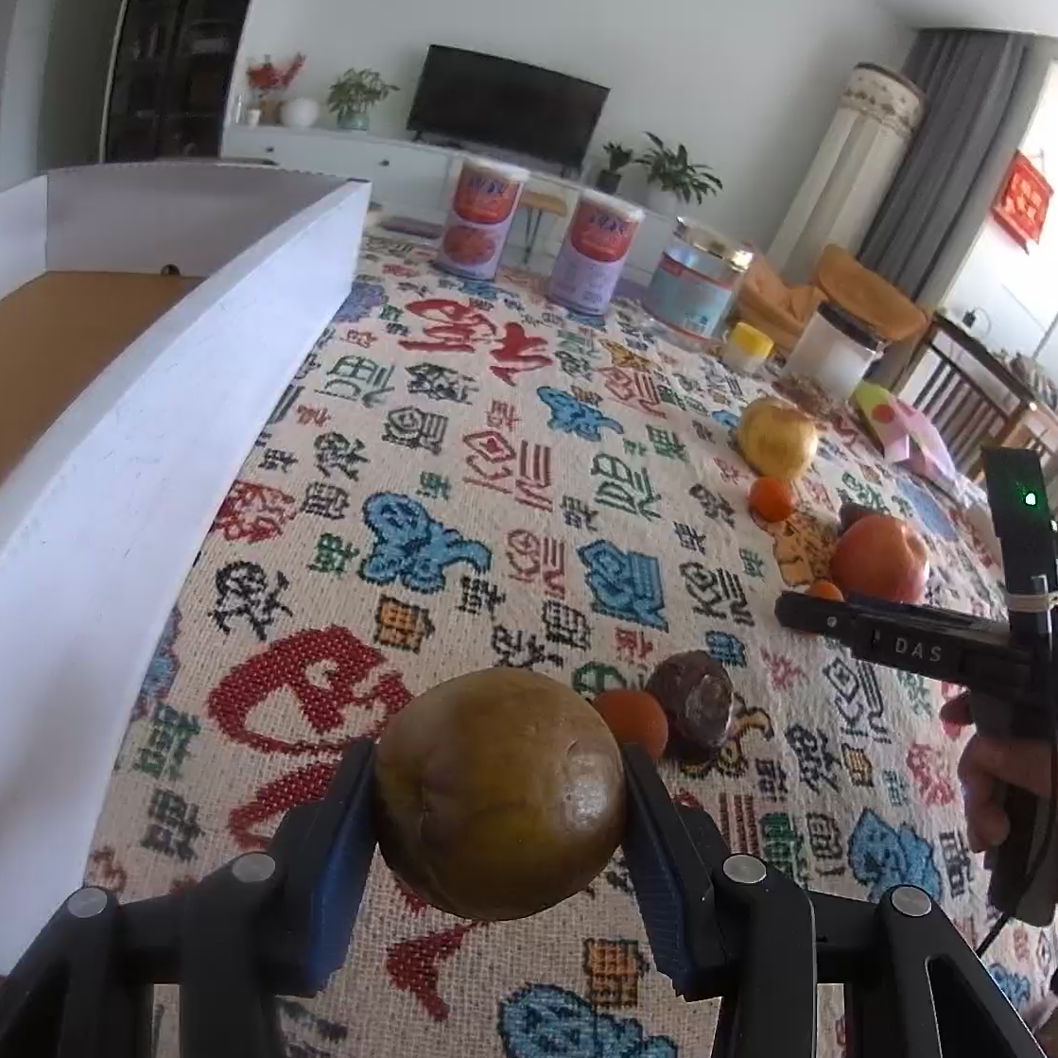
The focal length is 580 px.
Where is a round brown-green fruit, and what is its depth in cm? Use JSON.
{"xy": [499, 775], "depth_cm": 8.8}
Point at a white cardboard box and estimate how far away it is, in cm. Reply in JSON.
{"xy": [115, 498], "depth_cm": 13.4}
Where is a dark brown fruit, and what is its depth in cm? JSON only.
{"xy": [693, 686], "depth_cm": 21.3}
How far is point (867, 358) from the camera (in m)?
0.501
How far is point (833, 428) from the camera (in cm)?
55.1
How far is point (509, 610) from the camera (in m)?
0.246
